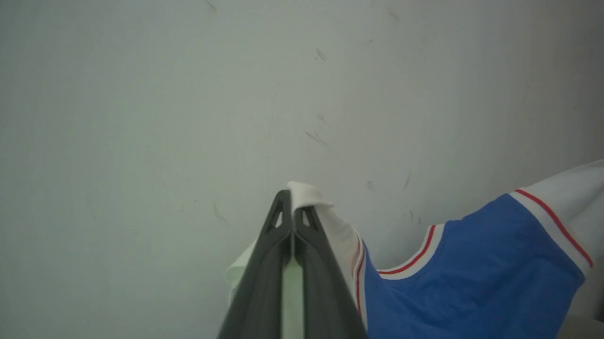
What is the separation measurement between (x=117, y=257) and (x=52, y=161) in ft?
0.389

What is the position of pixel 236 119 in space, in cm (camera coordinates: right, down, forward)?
(-6.9, -4.8, 25.5)

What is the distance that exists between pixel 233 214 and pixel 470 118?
343 mm

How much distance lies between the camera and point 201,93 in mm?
245

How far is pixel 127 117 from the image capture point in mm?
231

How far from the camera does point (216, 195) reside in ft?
0.862

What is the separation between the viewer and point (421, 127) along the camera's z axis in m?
0.307

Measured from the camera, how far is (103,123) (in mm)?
227

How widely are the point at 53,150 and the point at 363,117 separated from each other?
0.330 m

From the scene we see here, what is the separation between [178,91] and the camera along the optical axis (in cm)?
24.0

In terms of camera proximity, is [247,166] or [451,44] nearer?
[247,166]

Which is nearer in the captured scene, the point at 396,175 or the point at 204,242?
the point at 204,242

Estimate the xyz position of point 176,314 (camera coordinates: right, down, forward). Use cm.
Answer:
(-14.9, 18.2, 27.6)

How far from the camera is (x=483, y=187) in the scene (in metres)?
0.349

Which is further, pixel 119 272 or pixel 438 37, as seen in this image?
pixel 438 37

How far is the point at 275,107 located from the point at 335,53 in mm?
99

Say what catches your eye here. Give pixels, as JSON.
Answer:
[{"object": "garment", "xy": [472, 282]}]

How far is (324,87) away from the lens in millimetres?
276
